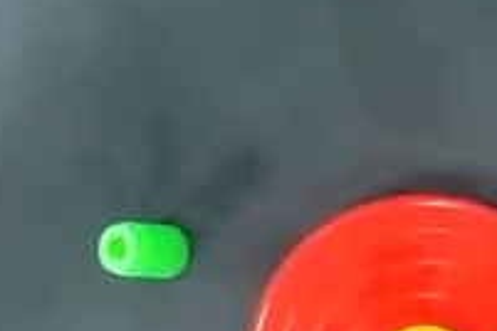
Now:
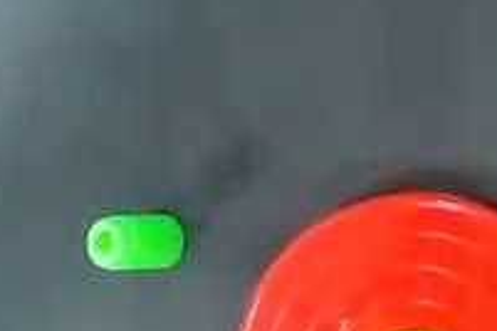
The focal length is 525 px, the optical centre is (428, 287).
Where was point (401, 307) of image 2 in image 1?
[406, 306]
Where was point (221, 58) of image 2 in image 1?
[220, 72]
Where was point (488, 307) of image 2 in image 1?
[490, 299]
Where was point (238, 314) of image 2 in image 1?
[244, 320]
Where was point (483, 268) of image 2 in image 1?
[484, 262]
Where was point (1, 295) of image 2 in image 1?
out of view
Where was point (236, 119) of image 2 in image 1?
[236, 131]
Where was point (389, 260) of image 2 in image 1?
[395, 258]
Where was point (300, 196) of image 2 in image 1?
[303, 203]
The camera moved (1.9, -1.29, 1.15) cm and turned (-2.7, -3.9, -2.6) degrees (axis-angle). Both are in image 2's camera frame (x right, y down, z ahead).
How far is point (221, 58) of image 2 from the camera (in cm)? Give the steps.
Match in image 1: (220, 72)
Lens distortion: too large to triangulate
Estimated depth ≈ 24.3 cm
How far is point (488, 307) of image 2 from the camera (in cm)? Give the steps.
Match in image 1: (490, 299)
Lens distortion: small
With the camera's turn undone = (490, 299) rotated by (2.7, 3.9, 2.6) degrees = (527, 278)
Shift in x = 527 − 488 = 39 px
Pixels from centre = 527 − 428 = 99 px
Depth = (focal length × move right − pixels from centre × move ahead) ÷ shift = (525 × 1.9 − 99 × 1.15) ÷ 39 = (997.5 − 113.85) ÷ 39 = 883.65 ÷ 39 = 22.7 cm
